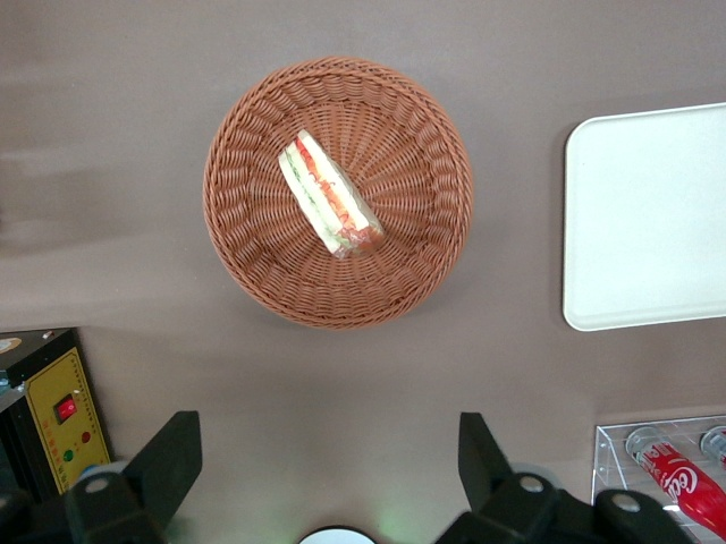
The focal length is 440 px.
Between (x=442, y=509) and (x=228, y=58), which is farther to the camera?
(x=442, y=509)

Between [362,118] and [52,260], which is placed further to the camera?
[52,260]

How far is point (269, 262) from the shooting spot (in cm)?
53.4

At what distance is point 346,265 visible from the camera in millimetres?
542

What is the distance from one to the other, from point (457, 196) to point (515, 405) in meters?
0.317

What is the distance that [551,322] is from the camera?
1.897ft

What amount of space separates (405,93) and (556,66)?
0.187 metres

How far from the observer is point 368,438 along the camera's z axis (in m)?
0.627

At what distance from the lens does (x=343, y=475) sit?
0.645m

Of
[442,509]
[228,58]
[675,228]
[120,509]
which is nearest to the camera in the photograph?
[120,509]

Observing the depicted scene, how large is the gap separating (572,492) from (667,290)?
1.079 ft

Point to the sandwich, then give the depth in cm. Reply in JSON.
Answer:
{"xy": [329, 200], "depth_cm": 43.0}

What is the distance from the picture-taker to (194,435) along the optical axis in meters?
0.143

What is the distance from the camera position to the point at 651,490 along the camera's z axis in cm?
64.9

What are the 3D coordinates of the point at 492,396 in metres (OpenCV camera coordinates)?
(0.176, 0.164, 0.609)

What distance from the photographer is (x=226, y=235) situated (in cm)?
49.6

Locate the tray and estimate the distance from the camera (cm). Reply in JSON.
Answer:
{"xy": [647, 217], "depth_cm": 53.7}

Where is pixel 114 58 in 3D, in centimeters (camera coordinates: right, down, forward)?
(-28.0, -24.4, 48.5)

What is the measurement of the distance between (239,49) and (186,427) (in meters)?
0.466

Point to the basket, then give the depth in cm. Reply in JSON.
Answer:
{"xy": [244, 244], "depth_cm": 51.5}
